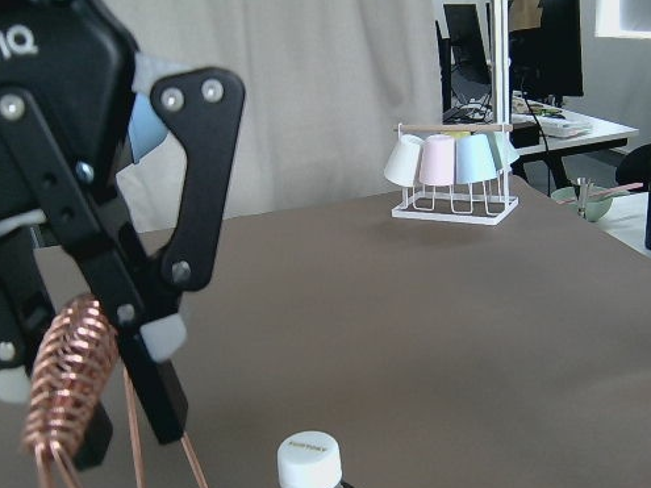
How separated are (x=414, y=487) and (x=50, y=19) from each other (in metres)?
0.504

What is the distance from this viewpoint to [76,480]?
0.152m

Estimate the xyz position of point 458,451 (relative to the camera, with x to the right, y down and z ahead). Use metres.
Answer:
(0.129, 0.203, 0.580)

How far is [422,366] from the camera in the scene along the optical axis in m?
0.730

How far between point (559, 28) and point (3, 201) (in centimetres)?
215.2

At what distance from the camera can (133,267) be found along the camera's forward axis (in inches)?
6.64

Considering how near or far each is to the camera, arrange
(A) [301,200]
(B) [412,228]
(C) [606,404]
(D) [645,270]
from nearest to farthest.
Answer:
1. (C) [606,404]
2. (D) [645,270]
3. (B) [412,228]
4. (A) [301,200]

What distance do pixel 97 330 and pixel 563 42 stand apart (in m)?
2.149

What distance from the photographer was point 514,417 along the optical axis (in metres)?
0.616

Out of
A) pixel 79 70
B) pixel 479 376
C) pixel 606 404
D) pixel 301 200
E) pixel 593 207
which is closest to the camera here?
pixel 79 70

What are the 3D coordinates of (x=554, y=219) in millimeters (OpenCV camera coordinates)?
(429, -47, 1128)

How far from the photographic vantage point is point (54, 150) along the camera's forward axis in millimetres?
151

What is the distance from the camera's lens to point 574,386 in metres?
0.652

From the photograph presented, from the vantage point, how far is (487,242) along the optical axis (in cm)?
106.9

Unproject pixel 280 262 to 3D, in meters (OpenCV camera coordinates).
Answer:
(-0.082, 0.034, 1.118)

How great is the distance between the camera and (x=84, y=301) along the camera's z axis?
0.562 feet

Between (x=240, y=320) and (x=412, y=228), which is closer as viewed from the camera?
(x=240, y=320)

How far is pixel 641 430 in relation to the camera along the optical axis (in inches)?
22.45

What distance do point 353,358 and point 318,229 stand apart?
0.527 m

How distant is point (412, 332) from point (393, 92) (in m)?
1.306

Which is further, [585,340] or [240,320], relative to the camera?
[240,320]

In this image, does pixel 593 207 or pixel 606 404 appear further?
pixel 593 207

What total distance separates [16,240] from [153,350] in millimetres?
48
